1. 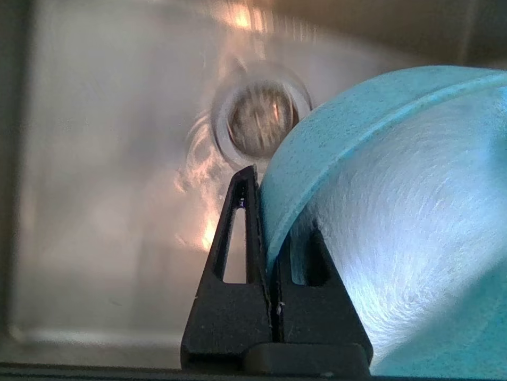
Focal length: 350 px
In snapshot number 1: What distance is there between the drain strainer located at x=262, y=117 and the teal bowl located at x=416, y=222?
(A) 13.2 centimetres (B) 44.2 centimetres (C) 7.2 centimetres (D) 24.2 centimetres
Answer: D
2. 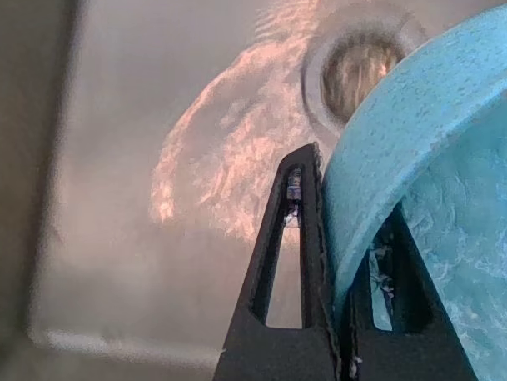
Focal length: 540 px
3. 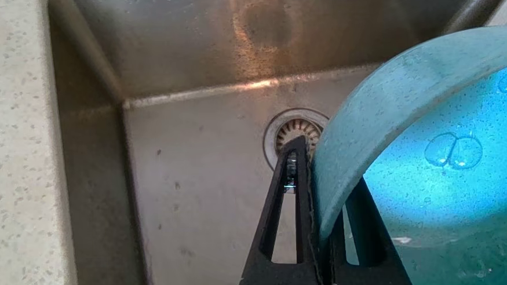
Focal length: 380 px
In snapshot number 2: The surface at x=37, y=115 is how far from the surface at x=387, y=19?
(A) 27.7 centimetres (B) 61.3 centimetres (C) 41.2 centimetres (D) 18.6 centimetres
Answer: A
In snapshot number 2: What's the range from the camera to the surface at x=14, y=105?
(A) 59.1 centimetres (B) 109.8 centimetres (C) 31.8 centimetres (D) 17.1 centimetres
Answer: C
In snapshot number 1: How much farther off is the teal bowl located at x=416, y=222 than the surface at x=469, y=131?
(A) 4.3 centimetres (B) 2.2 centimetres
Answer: B
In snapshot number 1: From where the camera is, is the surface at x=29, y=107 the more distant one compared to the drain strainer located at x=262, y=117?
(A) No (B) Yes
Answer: A
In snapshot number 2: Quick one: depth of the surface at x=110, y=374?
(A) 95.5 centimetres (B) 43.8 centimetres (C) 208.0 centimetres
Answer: B
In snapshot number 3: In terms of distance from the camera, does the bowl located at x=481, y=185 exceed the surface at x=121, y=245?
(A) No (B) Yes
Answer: A
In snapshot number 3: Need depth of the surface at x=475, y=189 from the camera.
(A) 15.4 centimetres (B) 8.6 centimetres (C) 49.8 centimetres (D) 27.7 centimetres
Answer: A
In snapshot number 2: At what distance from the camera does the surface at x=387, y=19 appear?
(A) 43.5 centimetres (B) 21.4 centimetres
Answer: A
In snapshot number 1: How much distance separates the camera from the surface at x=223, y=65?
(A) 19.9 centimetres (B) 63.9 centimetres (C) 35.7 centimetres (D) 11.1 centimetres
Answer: C
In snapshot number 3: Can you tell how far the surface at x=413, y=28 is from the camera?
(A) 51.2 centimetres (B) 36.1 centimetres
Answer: A
